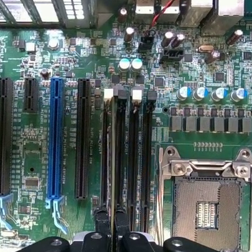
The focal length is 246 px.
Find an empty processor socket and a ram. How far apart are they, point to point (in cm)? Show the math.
Empty processor socket: pixel (209, 208), depth ≈ 18.6 cm
Ram: pixel (111, 152), depth ≈ 18.8 cm
Gap in the image plane ≈ 8.7 cm
Depth gap = 18.8 - 18.6 = 0.2 cm
Straight-line distance = √(gap in the image plane² + depth gap²) = √(8.7² + 0.2²) = 8.7 cm
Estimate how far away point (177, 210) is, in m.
0.187
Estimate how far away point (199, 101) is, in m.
0.189
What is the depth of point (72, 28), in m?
0.195
